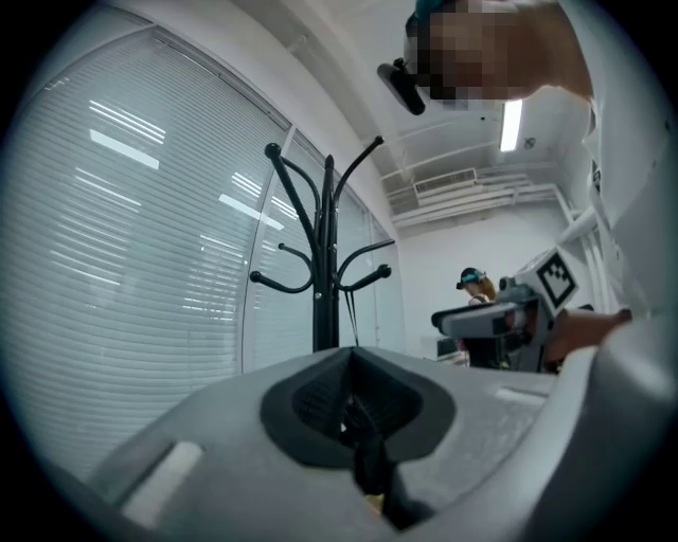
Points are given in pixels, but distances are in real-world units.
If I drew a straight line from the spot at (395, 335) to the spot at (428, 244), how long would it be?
approximately 5.7 ft
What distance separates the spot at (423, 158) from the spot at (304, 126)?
approximately 7.1 ft
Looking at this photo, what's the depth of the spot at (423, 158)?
approximately 7.2 ft
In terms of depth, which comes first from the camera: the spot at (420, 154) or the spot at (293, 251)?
the spot at (293, 251)
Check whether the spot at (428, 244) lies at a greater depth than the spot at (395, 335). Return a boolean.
true
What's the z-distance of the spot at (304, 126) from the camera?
approximately 3.3 ft
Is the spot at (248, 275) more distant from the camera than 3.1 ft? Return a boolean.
false
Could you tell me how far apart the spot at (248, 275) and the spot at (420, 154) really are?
approximately 9.7 ft
